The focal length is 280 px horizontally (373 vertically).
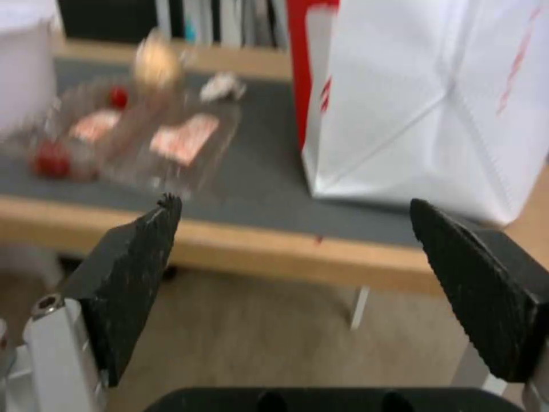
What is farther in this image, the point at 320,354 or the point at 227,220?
the point at 320,354

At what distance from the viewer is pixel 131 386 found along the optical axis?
0.85 meters

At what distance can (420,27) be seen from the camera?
0.22 metres

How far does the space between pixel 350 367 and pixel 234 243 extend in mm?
885

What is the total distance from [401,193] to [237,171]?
7.04 inches

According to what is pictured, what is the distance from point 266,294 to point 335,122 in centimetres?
95.2

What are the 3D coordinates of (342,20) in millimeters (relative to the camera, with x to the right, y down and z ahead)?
(57, -115, 229)

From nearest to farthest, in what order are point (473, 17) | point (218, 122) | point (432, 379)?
point (473, 17) → point (218, 122) → point (432, 379)

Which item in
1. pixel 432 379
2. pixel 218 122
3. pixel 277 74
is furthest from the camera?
pixel 432 379

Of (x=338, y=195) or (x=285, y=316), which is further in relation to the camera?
(x=285, y=316)

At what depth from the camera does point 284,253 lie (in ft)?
0.80

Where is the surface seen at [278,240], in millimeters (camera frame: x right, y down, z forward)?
(4, 24, 253)

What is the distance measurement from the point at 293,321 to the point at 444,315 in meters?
0.67

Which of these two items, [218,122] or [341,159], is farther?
[218,122]

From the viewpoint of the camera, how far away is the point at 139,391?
2.780 feet

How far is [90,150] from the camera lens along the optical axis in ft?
1.06

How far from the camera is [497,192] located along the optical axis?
25.7 centimetres

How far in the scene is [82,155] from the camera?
30.9 centimetres

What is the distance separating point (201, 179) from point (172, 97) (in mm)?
201

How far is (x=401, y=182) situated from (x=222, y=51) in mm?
584

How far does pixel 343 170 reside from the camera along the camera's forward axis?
0.27 meters

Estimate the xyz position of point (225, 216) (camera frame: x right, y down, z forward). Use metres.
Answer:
(-0.048, 0.008, 0.274)

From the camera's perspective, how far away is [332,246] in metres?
0.25
